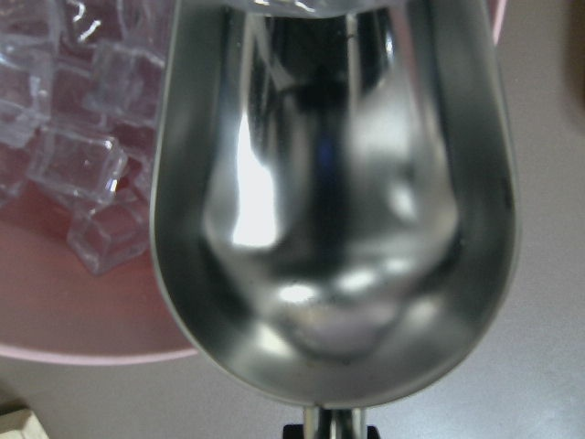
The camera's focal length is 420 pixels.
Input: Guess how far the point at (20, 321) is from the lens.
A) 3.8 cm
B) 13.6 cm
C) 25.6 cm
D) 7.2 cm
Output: B
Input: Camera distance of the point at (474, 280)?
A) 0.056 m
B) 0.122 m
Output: B
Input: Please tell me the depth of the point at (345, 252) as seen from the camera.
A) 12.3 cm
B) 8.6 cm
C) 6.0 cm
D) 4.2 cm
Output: A
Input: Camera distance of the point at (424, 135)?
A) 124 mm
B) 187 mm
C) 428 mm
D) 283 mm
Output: A
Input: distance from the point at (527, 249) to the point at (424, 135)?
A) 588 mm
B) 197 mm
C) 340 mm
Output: B
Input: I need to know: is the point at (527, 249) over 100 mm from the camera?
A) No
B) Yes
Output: B
